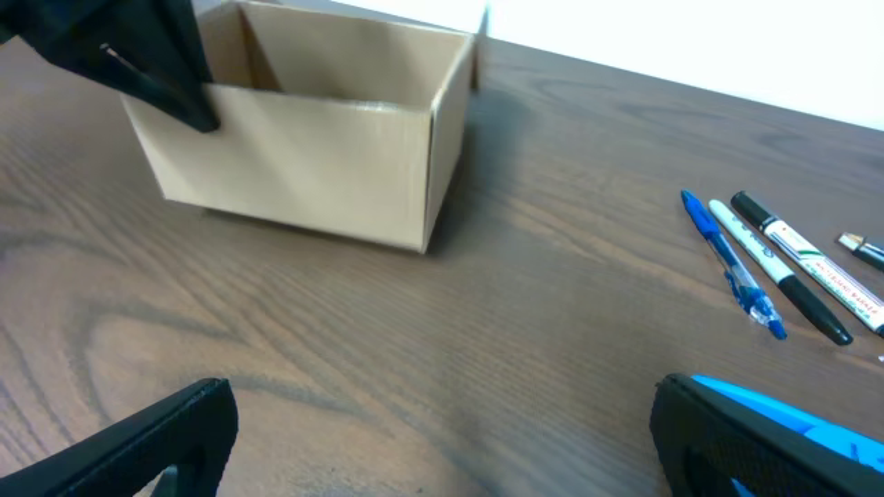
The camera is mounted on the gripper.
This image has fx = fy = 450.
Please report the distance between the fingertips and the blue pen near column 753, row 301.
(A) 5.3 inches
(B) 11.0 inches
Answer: B
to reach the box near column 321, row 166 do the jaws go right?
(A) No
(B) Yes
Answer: A
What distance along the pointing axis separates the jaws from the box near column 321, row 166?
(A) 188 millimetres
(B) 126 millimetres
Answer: A
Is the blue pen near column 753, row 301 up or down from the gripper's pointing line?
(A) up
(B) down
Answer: B
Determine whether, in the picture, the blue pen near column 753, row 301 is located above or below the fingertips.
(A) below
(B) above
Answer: B
